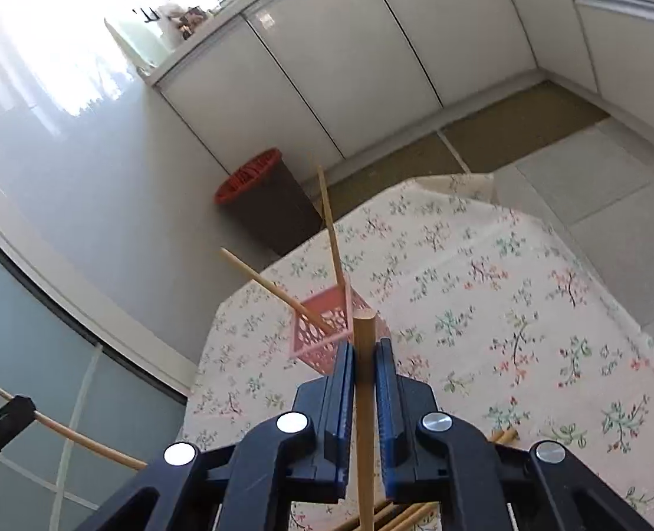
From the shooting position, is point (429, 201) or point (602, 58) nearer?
point (429, 201)

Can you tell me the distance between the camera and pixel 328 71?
1.079 metres

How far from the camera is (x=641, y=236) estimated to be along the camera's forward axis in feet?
1.716

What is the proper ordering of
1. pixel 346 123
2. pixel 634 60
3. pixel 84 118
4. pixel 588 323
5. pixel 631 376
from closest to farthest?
pixel 631 376 < pixel 588 323 < pixel 634 60 < pixel 84 118 < pixel 346 123

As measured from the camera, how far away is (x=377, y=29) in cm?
97.7

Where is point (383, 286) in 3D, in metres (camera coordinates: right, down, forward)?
(0.078, 0.029, 0.497)

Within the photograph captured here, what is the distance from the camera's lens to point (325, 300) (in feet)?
1.323

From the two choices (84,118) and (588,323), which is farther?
(84,118)

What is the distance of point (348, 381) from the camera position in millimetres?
98

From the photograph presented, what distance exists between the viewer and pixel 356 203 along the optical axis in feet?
3.982

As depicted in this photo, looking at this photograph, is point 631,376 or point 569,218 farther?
point 569,218

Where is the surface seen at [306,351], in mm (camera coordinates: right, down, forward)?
(-21, 85, 353)

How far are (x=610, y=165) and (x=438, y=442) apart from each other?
94.2cm

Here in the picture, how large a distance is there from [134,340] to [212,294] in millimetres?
425

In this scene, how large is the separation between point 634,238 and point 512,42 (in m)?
0.843

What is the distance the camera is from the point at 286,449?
73 millimetres

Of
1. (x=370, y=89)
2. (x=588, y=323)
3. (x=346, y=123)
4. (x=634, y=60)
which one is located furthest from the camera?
(x=346, y=123)

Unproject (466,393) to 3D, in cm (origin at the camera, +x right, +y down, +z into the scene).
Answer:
(13.5, 12.8, 32.4)

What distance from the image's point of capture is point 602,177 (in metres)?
0.669

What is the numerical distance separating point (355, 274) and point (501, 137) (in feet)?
2.610

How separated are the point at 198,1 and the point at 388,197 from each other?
5.078 ft

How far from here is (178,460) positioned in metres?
0.067

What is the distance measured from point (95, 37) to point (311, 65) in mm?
768
